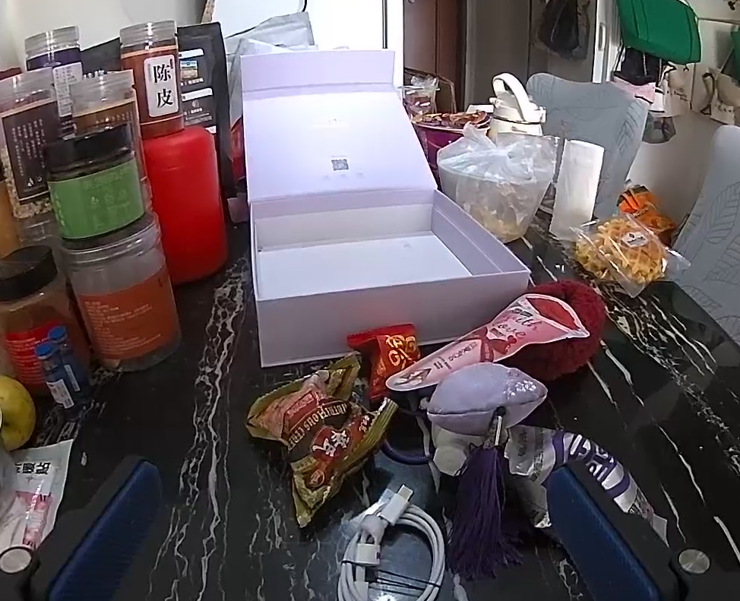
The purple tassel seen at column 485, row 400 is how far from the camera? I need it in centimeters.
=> 22.2
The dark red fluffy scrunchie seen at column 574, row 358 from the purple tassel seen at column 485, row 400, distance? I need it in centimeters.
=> 14.6
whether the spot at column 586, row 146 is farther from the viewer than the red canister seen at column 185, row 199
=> Yes
